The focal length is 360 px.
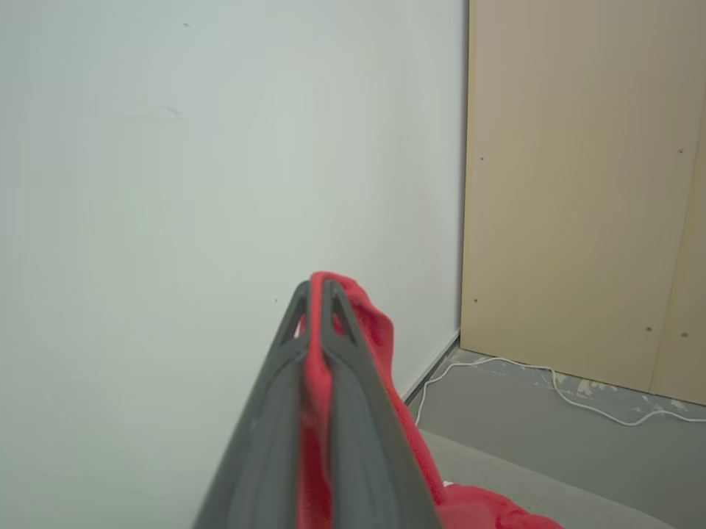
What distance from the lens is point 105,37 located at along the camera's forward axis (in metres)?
0.340

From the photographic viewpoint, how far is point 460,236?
4.586 ft

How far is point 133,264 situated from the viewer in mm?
396

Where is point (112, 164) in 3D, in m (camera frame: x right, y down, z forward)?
(-0.265, -0.110, 0.363)

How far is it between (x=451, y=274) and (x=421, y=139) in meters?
0.553

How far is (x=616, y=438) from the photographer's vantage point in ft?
3.437

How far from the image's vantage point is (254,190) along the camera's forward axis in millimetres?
535

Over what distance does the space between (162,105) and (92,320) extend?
263mm

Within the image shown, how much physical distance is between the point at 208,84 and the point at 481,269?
44.74 inches

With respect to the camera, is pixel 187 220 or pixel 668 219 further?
pixel 668 219

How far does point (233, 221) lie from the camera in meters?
0.510

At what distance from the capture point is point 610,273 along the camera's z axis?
3.738 ft

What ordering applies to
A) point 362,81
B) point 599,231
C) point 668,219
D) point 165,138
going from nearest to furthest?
1. point 165,138
2. point 362,81
3. point 668,219
4. point 599,231

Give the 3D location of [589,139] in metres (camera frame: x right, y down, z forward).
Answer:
(0.645, -0.345, 1.040)

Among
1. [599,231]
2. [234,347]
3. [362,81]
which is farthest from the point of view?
[599,231]

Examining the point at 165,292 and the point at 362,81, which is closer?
the point at 165,292

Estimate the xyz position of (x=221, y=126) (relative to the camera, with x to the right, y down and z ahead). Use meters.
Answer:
(-0.181, -0.191, 0.474)

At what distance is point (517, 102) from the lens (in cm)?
109.9

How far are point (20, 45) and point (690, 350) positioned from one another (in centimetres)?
156.2

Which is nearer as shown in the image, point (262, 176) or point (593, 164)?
point (262, 176)

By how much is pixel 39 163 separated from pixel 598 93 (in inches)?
48.18

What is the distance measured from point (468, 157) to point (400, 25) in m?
0.517

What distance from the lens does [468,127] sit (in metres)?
1.201
